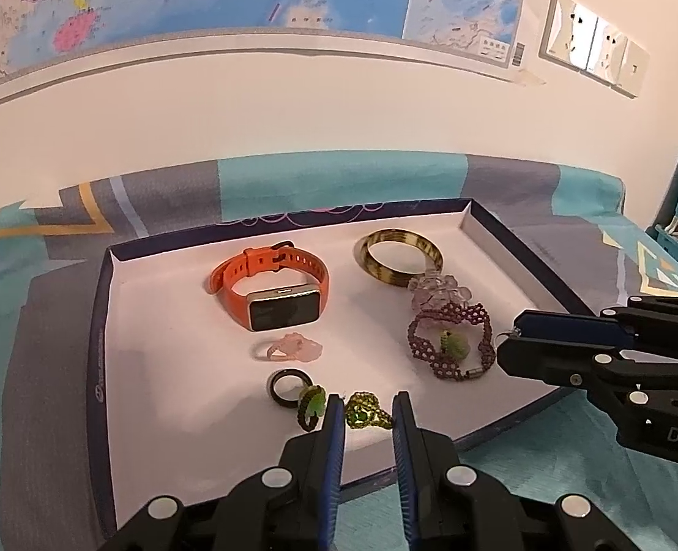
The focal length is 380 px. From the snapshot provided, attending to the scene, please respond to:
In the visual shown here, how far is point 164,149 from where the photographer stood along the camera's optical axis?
280 mm

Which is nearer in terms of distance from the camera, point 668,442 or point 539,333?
point 668,442

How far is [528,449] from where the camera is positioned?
167mm

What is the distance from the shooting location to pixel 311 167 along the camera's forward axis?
0.323m

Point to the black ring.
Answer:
(285,387)

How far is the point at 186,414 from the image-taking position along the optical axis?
16.6cm

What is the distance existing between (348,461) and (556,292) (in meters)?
0.192

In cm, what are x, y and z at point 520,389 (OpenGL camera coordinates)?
(10.8, -6.7, -19.8)

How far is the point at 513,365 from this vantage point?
149mm

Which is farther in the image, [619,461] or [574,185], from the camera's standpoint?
[574,185]

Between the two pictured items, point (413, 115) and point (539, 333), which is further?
point (413, 115)

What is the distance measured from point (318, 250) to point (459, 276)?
10.7 cm

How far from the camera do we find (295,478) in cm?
7.6

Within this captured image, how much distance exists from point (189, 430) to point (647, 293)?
423 millimetres

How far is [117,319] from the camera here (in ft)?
0.672

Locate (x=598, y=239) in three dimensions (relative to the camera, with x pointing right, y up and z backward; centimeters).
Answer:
(30.8, 5.1, -37.1)

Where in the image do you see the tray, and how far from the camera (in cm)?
(101, 343), 16.8 cm

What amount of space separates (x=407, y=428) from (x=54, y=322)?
0.232 metres

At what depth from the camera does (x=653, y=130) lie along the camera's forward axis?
0.474 meters
